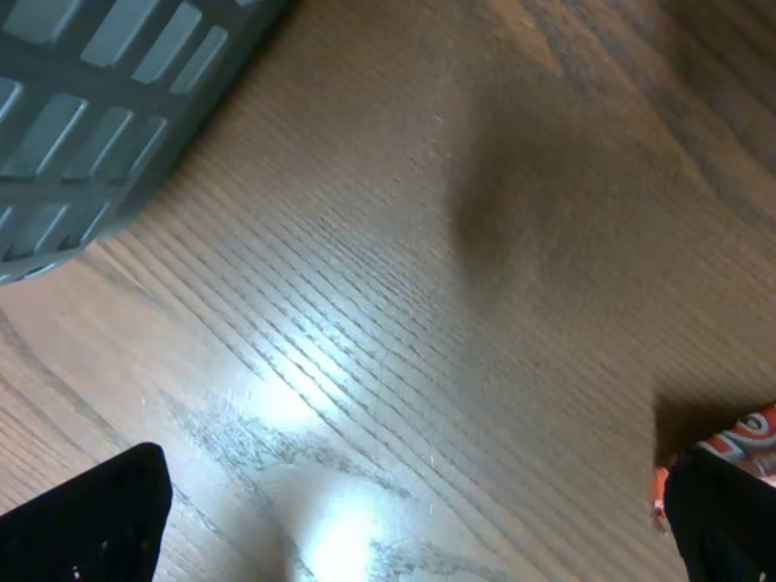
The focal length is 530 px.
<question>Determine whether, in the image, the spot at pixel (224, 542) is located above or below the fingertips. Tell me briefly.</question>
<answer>In the image, the spot at pixel (224, 542) is below the fingertips.</answer>
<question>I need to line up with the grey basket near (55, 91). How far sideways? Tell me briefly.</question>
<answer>Just about 8.5 centimeters to the left.</answer>
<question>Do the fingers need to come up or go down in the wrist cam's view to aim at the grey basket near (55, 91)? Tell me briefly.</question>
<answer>Should be up.</answer>
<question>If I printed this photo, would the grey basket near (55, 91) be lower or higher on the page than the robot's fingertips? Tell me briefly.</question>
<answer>In the photo, the grey basket near (55, 91) appears higher than the robot's fingertips.</answer>
